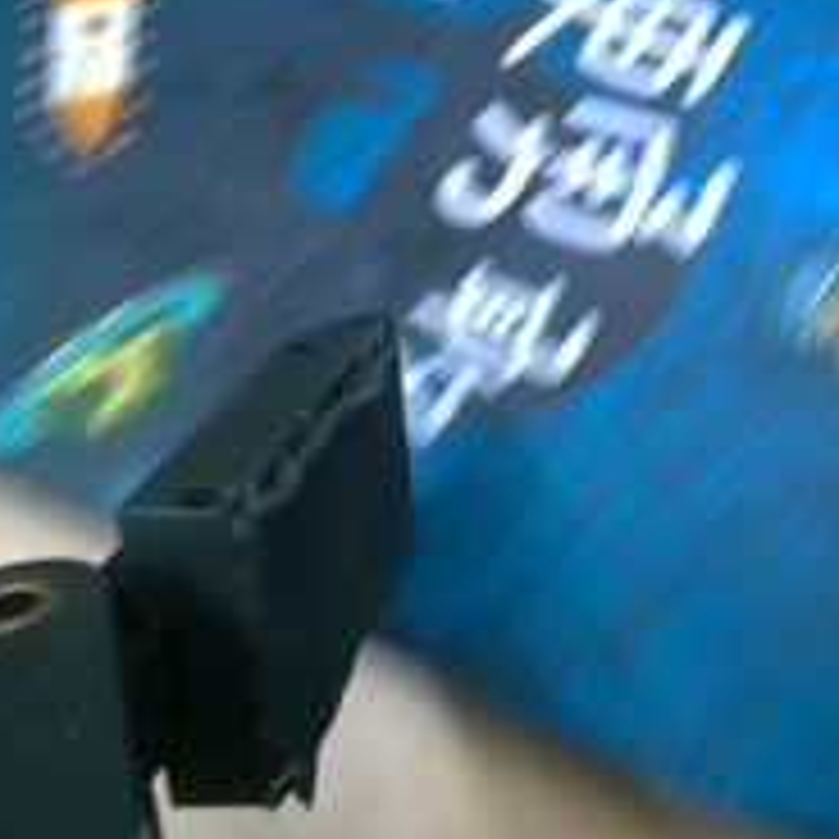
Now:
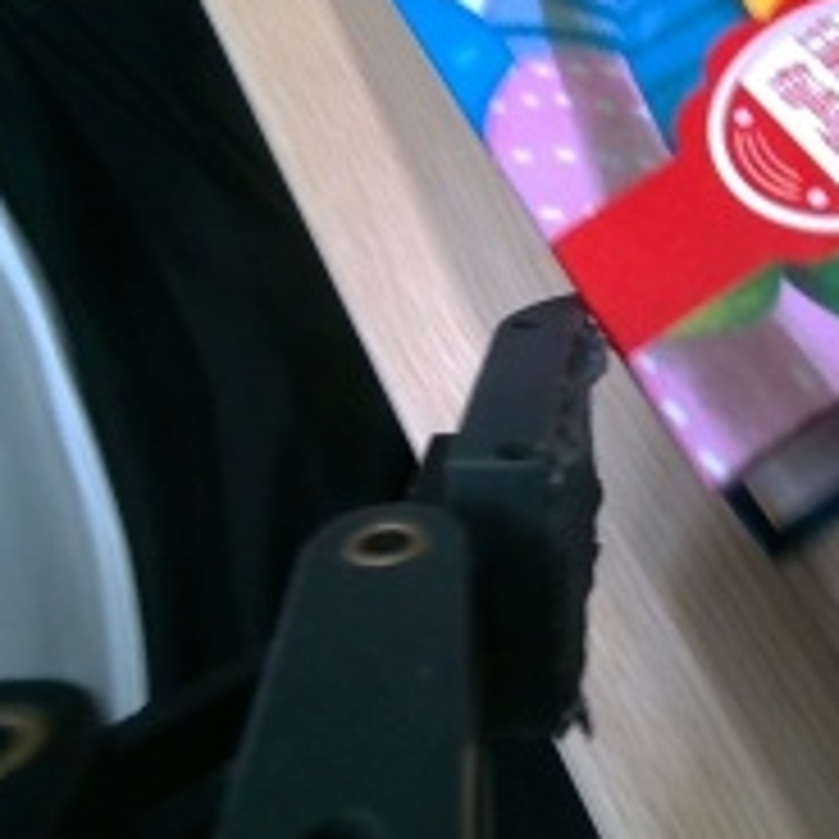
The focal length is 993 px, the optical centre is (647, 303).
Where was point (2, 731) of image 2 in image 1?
on the gripper
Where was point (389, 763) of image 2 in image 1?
on the gripper
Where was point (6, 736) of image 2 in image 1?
on the gripper
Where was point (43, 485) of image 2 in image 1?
out of view
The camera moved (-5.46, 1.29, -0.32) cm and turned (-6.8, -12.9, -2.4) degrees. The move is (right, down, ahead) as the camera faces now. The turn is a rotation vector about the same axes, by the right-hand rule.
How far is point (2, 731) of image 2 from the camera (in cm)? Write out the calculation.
Match in image 1: it moves with the camera, so can't triangulate
Depth ~ 5.7 cm
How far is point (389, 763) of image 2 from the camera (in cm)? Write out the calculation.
Match in image 1: it moves with the camera, so can't triangulate
Depth ~ 5.0 cm
